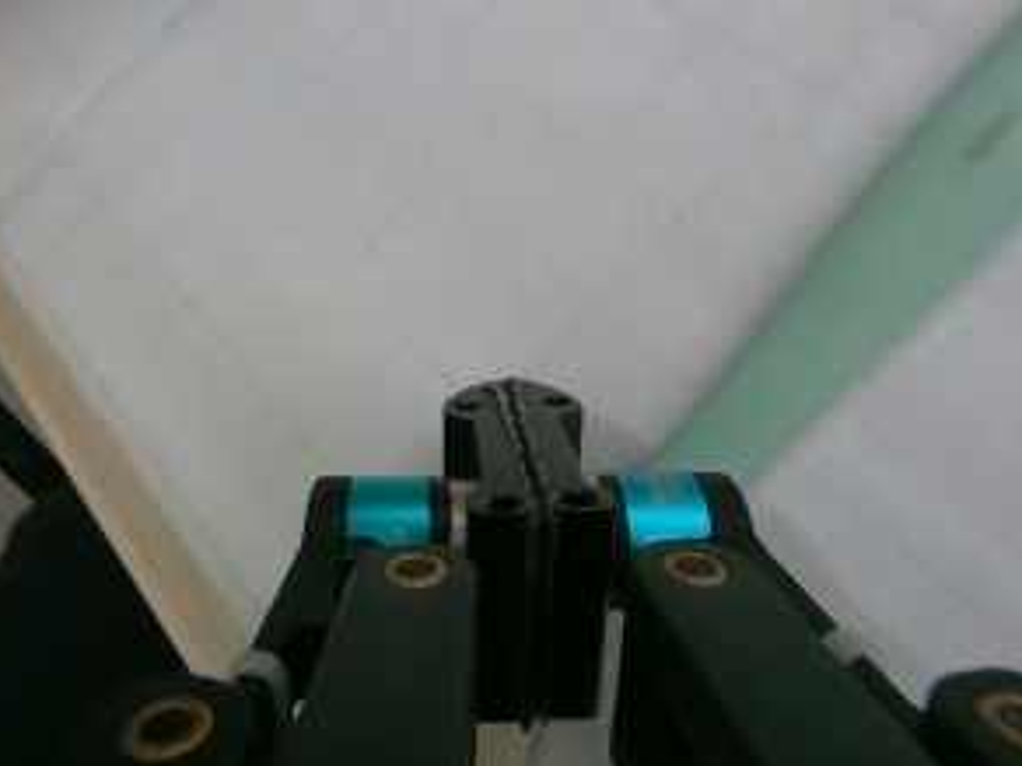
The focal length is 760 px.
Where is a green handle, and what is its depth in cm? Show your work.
Position in the image: (911, 225)
Opposite edges: (862, 193), (958, 280)
Size in the image = √((958 - 862)² + (280 - 193)²) = 130 px
Physical size ≈ 1.8 cm
Depth = focal length · physical size / size in the image = 760 · 1.8 / 130 = 10.5 cm
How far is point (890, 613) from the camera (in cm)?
9.2
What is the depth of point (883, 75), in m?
0.112
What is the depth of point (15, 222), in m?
0.170
